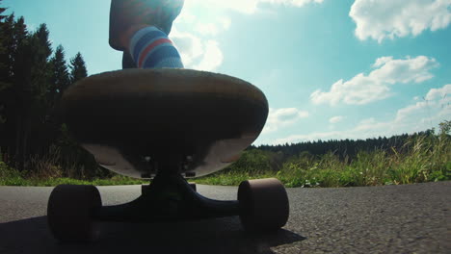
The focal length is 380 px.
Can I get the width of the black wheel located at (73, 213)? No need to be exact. Roughly 6 centimeters.
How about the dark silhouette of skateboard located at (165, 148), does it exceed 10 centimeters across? Yep.
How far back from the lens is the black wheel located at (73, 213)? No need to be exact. The depth is 49 centimeters.
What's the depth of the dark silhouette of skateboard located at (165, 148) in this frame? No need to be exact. The dark silhouette of skateboard located at (165, 148) sits about 49 centimeters away.
